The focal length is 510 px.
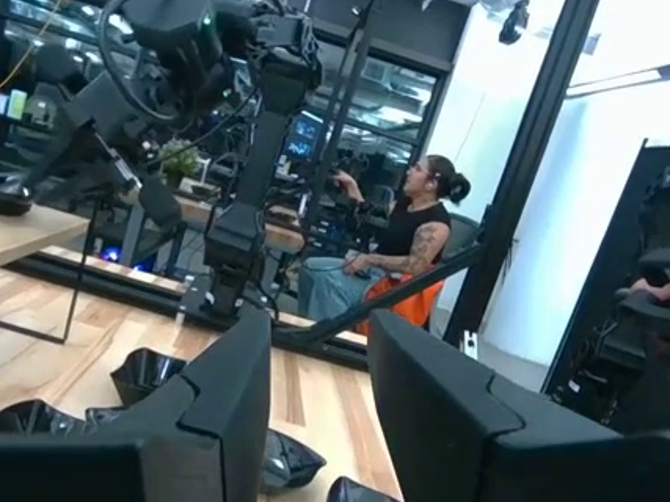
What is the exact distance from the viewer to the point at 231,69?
0.470 metres

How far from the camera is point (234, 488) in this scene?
0.219 ft

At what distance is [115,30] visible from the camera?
384 mm

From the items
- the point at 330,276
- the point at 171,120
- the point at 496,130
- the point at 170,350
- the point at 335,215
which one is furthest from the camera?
the point at 496,130

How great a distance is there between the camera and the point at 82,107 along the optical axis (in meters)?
0.420

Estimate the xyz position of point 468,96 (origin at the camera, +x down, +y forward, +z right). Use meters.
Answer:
(-1.203, 4.080, 1.021)

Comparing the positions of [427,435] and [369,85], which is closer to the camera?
[427,435]

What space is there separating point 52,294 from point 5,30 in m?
4.334

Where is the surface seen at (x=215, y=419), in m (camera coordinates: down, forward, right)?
(0.020, 0.060, -0.015)

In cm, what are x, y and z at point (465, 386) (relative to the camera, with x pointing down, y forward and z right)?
(1.9, 7.3, 1.8)

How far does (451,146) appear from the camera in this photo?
4.093m

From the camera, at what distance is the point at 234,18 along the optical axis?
0.466 m

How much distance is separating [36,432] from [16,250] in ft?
0.469

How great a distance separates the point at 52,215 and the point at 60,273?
27.3 centimetres

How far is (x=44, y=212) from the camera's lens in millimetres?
500

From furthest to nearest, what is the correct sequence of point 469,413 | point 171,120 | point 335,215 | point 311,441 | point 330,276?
point 335,215
point 330,276
point 311,441
point 171,120
point 469,413

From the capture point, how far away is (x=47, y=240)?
1.425 feet

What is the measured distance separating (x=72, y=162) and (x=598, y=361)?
31.98 inches

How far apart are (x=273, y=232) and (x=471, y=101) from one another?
2642 mm

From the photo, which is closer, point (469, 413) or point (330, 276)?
point (469, 413)

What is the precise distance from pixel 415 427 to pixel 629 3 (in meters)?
4.176

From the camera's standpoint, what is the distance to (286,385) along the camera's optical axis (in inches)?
25.96

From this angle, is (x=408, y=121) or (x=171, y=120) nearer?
(x=171, y=120)
